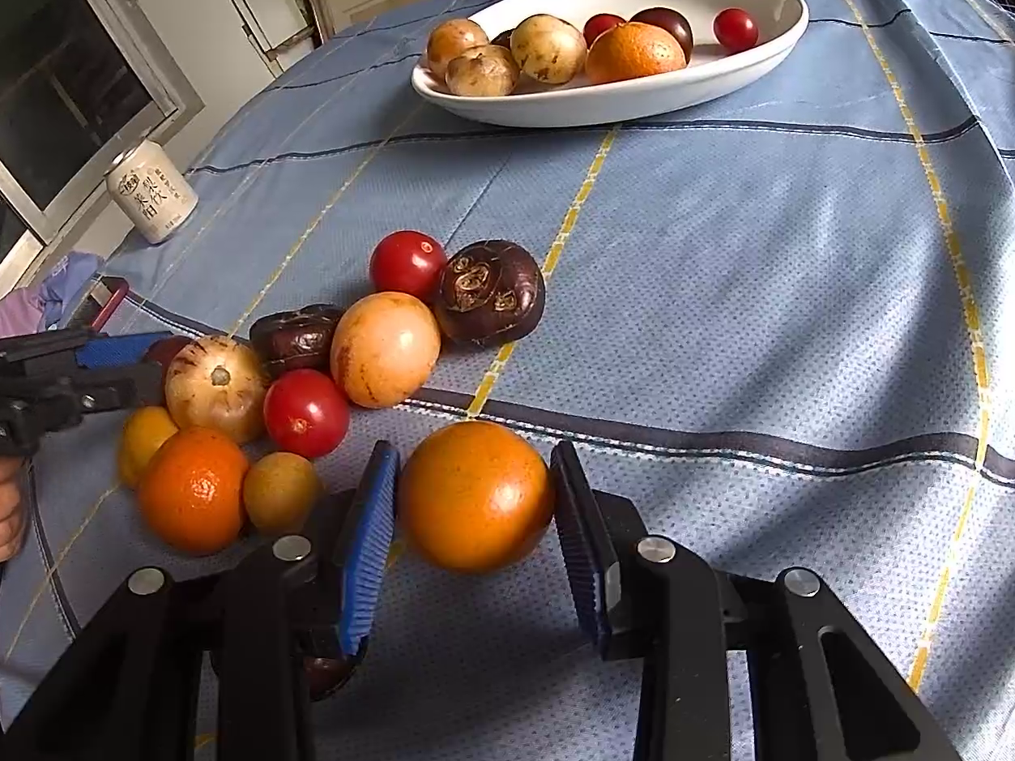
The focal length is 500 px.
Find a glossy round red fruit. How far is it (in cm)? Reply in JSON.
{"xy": [736, 30], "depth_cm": 21.6}
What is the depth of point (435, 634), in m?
0.115
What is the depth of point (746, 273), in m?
0.151
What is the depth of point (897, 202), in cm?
13.9
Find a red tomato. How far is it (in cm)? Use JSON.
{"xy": [304, 407], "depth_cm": 15.4}
